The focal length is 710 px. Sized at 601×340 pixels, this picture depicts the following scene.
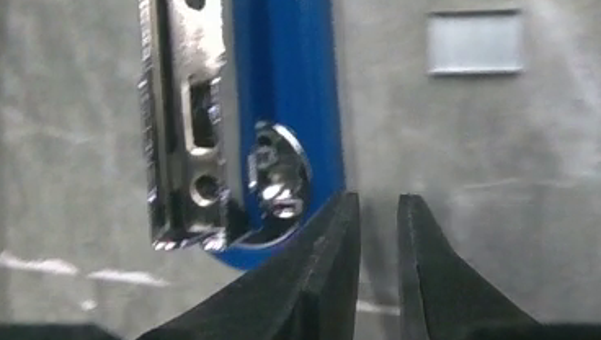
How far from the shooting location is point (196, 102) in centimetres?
14.2

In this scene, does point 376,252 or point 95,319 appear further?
point 95,319

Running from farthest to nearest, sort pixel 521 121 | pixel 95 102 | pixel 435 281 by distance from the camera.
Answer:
pixel 95 102 > pixel 521 121 > pixel 435 281

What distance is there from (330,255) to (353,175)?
5.0 cm

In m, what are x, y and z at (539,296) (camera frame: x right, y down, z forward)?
(0.051, 0.027, 0.148)

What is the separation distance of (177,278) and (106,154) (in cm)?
3.4

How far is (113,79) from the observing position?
6.78 inches

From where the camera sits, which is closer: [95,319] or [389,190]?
[389,190]

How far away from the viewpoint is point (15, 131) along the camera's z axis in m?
0.184

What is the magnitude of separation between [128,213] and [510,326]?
0.152 m

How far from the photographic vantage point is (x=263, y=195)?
152 millimetres

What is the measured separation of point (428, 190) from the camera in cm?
15.2

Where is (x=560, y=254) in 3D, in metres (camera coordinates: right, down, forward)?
(0.055, 0.018, 0.145)

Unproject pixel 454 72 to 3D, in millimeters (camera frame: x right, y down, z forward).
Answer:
(32, -20, 145)

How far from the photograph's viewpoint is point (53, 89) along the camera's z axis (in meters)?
0.178

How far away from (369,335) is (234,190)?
4.7 centimetres

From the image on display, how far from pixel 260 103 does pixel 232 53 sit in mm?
13

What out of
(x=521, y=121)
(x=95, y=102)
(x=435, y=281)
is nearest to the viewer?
(x=435, y=281)

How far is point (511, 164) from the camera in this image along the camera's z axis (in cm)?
14.5

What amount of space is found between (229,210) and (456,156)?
0.158 feet

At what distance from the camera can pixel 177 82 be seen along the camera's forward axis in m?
0.142

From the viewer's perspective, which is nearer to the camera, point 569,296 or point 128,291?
point 569,296

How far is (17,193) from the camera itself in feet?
0.613
